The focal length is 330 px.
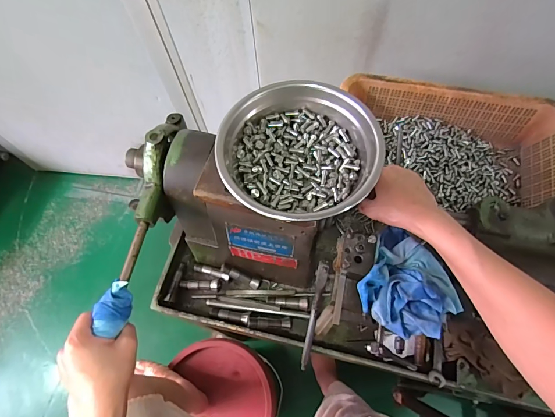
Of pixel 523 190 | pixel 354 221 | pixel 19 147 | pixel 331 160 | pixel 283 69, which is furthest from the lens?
pixel 19 147

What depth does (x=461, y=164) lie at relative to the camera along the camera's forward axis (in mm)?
636

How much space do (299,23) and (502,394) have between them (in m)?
0.76

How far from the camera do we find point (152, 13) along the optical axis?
29.14 inches

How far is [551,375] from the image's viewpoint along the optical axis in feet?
0.87

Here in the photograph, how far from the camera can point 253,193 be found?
0.36m

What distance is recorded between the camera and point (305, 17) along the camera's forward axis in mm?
679

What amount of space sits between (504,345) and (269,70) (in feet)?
2.39

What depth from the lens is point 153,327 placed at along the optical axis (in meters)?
1.27

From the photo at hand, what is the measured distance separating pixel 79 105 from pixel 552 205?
4.340 ft

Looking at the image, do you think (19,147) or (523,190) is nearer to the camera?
(523,190)

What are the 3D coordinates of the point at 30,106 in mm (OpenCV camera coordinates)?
(-876, -360, 1156)

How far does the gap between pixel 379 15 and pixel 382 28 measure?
0.104 feet

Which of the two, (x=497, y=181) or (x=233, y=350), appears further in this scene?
(x=233, y=350)

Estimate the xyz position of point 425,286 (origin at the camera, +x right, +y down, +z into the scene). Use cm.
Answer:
(17.2, 9.0, 37.7)

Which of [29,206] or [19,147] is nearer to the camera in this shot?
[19,147]

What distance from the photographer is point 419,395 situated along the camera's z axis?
103.8cm

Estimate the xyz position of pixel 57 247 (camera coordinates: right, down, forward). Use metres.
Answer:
(-0.961, 0.172, 1.425)

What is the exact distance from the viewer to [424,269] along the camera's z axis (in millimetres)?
392

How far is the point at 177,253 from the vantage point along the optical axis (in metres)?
0.65

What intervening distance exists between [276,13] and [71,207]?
132.1 centimetres

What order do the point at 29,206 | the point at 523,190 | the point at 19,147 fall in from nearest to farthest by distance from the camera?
the point at 523,190 → the point at 19,147 → the point at 29,206

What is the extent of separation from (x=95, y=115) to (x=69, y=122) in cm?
14.8
